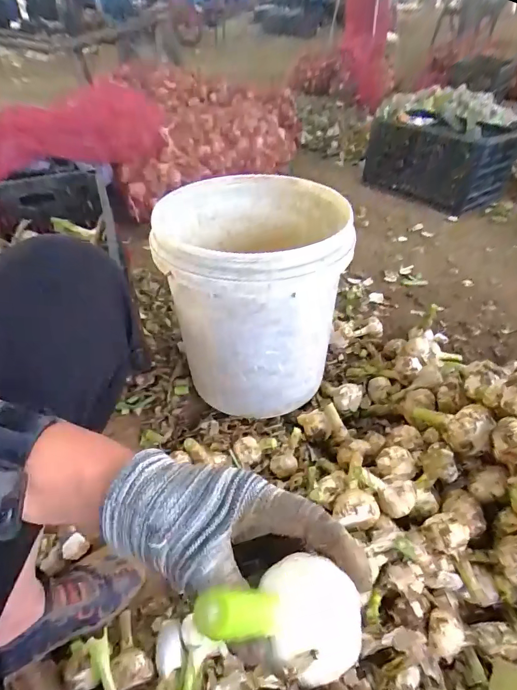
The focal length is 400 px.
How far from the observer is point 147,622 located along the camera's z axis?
19.36 inches

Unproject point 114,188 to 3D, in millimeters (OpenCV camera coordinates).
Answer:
(-394, -426, 1120)

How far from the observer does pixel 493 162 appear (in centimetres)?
127.2

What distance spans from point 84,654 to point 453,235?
1.330 metres

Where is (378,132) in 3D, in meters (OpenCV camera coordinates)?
(0.438, -0.769, 1.463)

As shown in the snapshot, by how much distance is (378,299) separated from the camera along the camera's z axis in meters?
0.992

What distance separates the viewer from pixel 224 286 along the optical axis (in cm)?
50.1

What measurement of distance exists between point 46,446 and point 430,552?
45.7 centimetres

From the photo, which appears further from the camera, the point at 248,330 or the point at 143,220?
the point at 143,220

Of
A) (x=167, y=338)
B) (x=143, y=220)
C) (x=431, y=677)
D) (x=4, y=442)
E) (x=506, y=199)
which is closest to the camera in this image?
(x=4, y=442)

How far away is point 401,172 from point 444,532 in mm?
1393

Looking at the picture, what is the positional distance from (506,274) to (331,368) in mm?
632

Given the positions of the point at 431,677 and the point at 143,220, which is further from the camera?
the point at 143,220

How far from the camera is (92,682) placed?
0.427 meters

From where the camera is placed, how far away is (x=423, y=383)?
26.53 inches

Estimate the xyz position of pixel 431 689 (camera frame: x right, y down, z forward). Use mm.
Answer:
(195, 387, 421)

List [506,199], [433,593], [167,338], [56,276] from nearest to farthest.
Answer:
[56,276] < [433,593] < [167,338] < [506,199]

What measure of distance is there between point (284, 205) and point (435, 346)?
0.419m

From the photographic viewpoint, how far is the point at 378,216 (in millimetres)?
1365

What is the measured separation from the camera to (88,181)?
90.5 cm

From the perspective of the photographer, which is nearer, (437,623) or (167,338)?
(437,623)

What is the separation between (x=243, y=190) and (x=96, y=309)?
1.407 ft

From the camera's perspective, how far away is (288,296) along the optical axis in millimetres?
519
